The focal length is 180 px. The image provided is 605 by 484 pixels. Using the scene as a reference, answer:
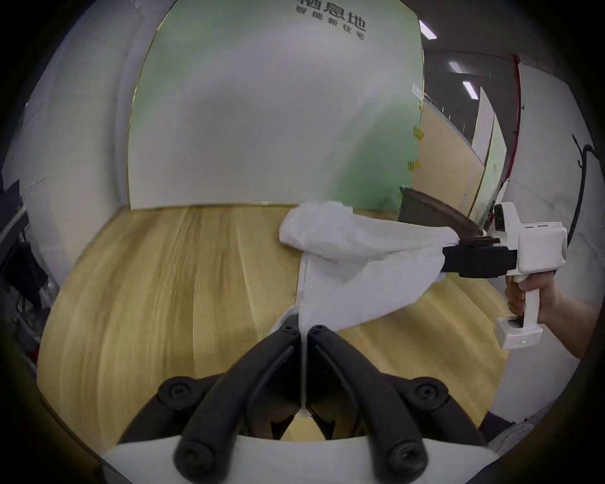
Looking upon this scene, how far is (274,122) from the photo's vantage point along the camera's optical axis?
47.1 cm

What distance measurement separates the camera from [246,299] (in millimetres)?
240

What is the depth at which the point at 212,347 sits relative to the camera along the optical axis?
0.166 metres

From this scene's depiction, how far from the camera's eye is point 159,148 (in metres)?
0.349

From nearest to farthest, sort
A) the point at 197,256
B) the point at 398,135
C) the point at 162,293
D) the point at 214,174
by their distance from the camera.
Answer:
the point at 162,293 < the point at 197,256 < the point at 214,174 < the point at 398,135

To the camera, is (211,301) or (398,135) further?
(398,135)

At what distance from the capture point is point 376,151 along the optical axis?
67.0cm

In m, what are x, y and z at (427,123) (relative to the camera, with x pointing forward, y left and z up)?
(0.709, -0.707, 0.680)

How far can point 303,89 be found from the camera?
1.441 ft

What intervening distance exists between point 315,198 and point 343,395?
0.650 metres

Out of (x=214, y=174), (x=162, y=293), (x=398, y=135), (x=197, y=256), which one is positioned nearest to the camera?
(x=162, y=293)

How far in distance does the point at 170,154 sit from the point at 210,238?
0.309 meters

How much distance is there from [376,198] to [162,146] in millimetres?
863

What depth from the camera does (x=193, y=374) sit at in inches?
5.13

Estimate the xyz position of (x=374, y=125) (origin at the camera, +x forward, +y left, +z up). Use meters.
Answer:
(0.603, -0.298, 0.486)

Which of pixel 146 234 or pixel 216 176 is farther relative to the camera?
pixel 216 176

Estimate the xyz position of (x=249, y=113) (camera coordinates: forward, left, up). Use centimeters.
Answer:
(42.9, 16.0, 38.4)

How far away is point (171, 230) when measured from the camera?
1.096 ft

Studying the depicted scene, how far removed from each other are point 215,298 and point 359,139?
2.323 ft

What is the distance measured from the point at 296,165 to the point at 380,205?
0.488 meters

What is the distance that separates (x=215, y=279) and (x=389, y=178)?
0.847m

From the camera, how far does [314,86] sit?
17.54 inches
